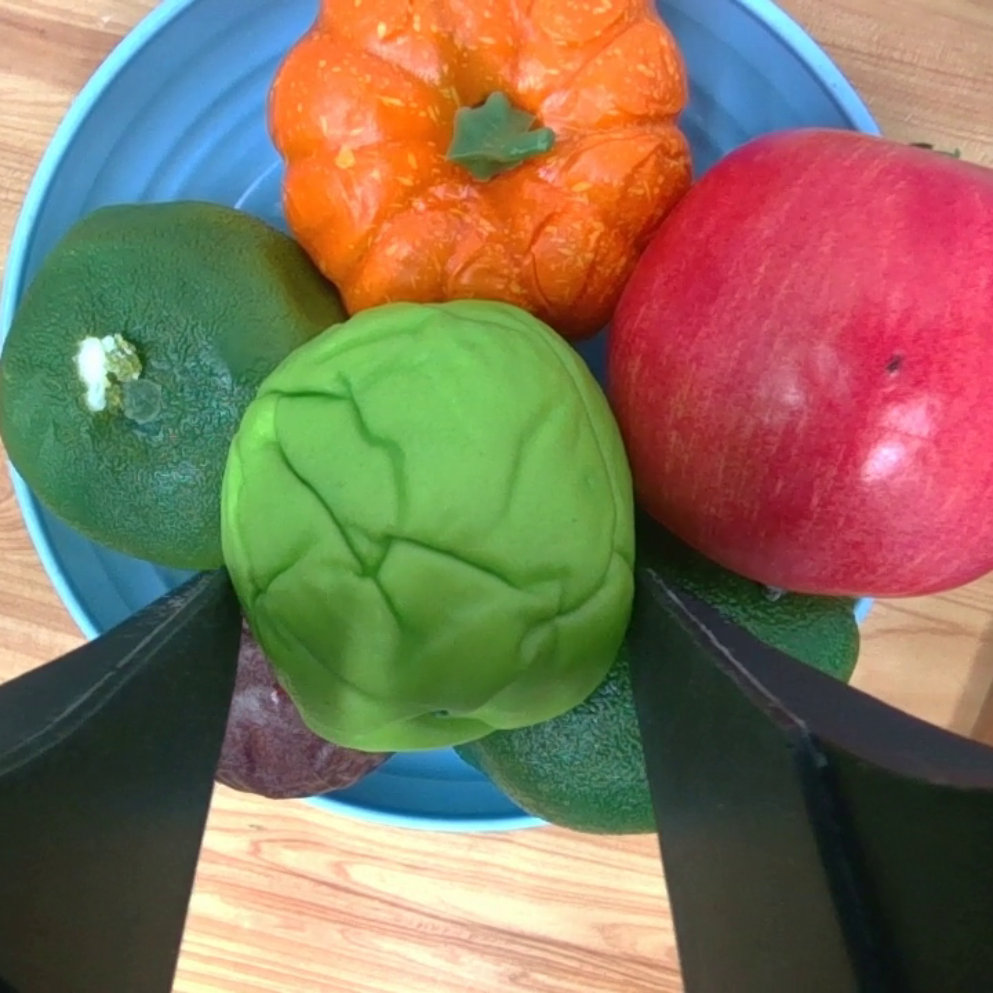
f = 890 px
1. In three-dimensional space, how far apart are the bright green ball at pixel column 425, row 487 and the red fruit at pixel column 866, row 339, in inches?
That's roughly 2.4 in.
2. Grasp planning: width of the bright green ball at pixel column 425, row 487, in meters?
Roughly 0.061 m.
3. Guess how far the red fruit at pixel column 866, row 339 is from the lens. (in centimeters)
11.7 cm from the camera.
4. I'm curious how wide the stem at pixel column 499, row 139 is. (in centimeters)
1.6 cm wide.
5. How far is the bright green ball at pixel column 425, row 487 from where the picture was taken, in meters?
The depth is 0.118 m.
